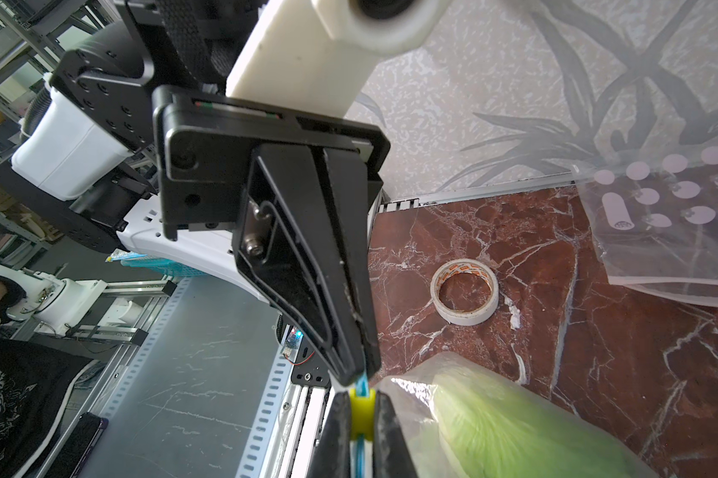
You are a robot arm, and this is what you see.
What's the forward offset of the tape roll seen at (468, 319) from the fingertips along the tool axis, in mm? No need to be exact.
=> 246 mm.
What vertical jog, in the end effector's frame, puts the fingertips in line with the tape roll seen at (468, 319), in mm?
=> Down: 175 mm.
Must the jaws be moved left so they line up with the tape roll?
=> No.
